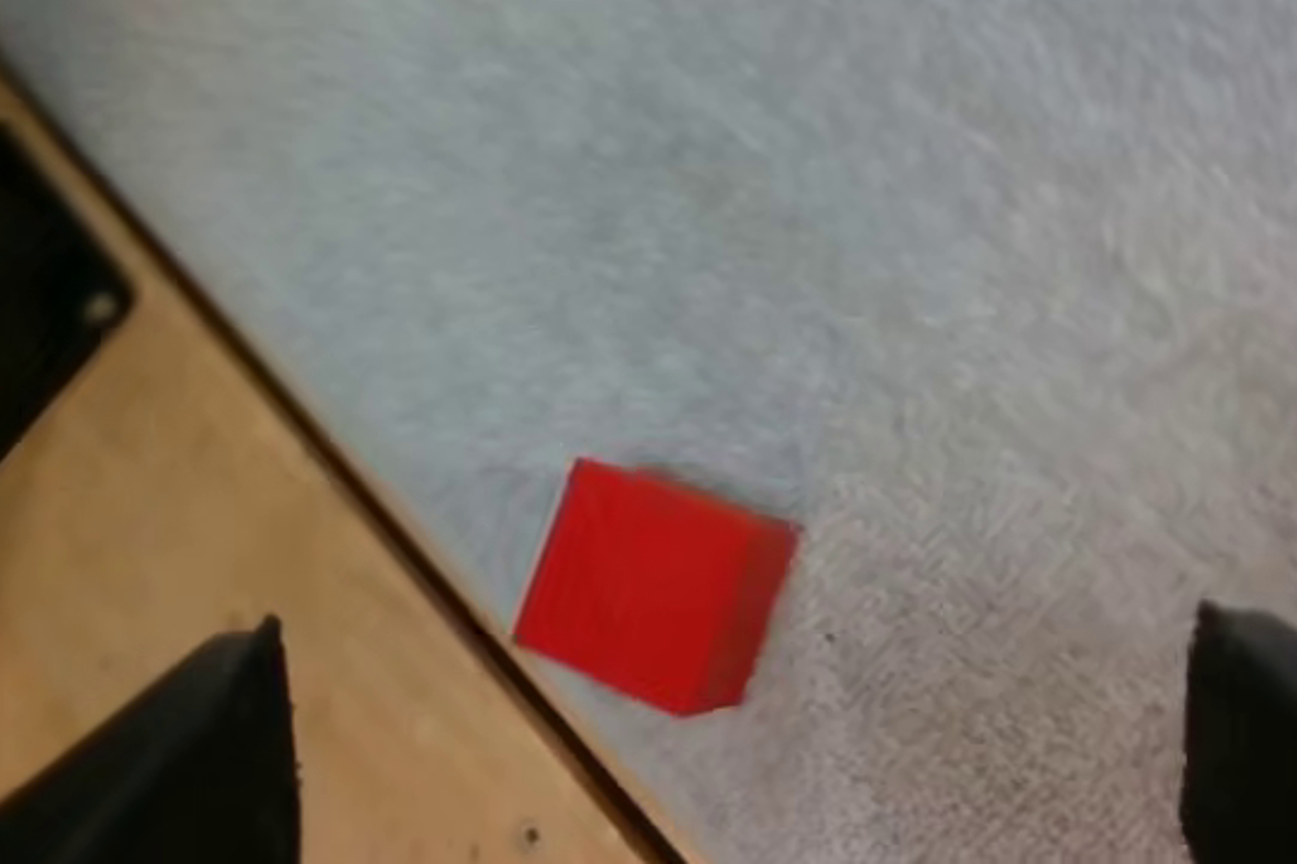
| width across the red cube | 51 mm |
